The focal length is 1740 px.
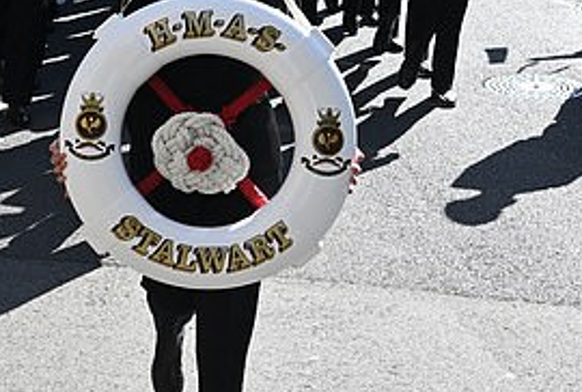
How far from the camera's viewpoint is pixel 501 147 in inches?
409

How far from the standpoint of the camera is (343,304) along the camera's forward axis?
731cm

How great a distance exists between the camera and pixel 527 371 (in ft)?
21.6

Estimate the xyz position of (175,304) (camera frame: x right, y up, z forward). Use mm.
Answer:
(-371, -350, 5628)

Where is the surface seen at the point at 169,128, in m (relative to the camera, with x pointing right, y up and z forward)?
(-0.36, 0.20, 5.20)

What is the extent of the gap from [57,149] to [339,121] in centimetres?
86

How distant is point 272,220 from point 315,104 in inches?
14.4

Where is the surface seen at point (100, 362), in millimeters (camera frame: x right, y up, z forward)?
(-713, -624, 6527)

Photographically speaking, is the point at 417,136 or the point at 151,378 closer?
the point at 151,378

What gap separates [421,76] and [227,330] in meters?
7.22

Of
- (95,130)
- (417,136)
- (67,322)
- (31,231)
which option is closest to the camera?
(95,130)

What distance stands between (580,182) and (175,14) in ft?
16.2

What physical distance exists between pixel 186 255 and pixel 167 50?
23.8 inches

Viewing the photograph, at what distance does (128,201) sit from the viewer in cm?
516

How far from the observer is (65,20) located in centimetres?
1541

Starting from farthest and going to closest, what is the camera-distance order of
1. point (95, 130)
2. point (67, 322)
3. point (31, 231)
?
point (31, 231)
point (67, 322)
point (95, 130)

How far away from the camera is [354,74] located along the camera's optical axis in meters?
12.6

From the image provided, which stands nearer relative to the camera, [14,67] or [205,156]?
[205,156]

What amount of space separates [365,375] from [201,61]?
66.4 inches

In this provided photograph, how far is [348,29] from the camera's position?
14.4 meters

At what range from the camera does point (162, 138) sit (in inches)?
205

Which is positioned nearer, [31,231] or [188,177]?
[188,177]

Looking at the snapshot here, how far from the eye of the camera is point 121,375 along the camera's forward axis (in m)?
6.40
